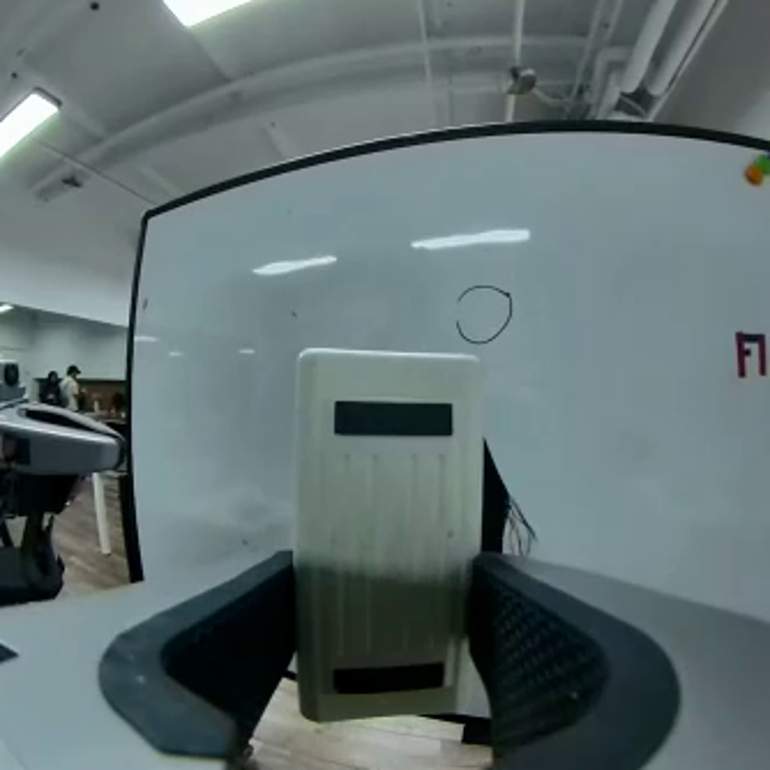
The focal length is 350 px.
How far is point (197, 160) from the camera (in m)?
2.863
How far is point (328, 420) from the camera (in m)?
0.094
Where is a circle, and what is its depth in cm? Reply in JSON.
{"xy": [485, 316], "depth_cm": 44.2}
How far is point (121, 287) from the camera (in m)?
4.235
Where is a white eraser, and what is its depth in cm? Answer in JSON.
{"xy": [386, 529], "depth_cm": 9.1}
